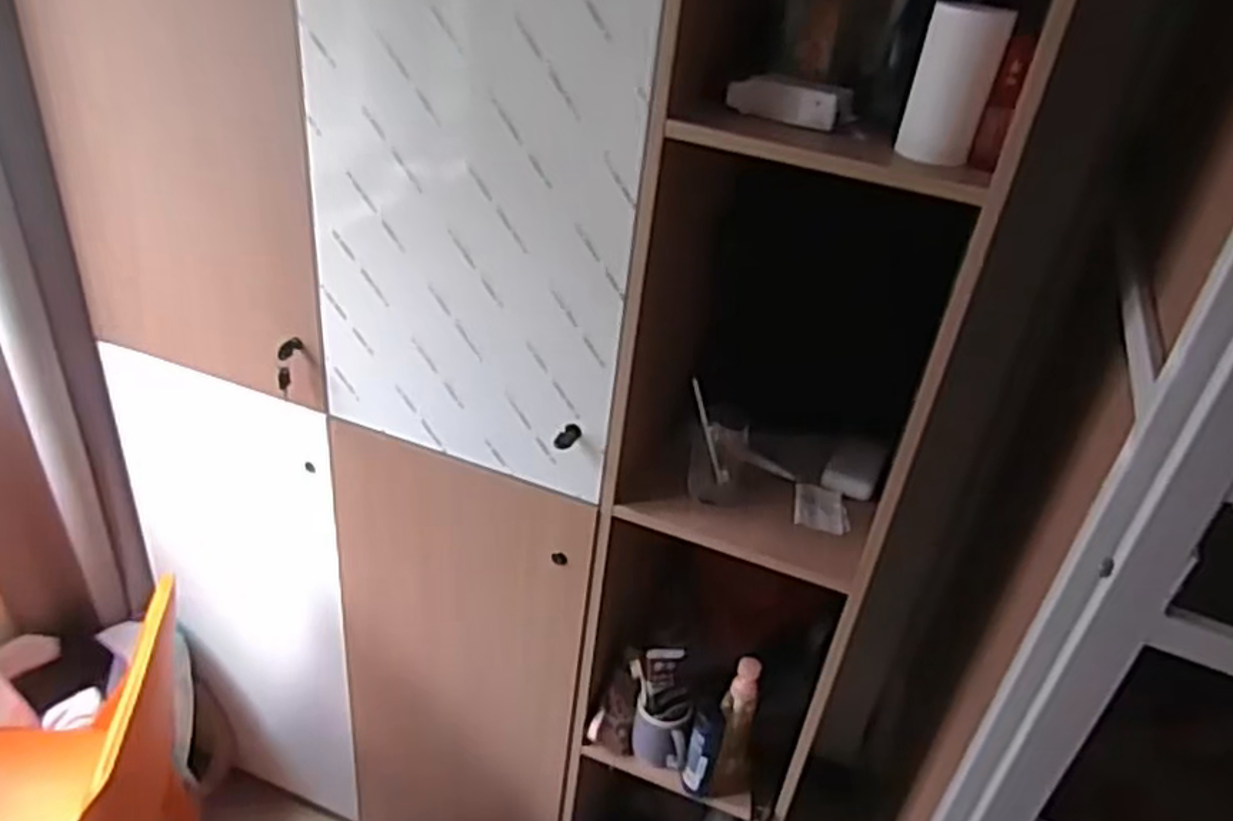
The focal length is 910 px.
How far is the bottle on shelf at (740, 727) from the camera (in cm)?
140.1
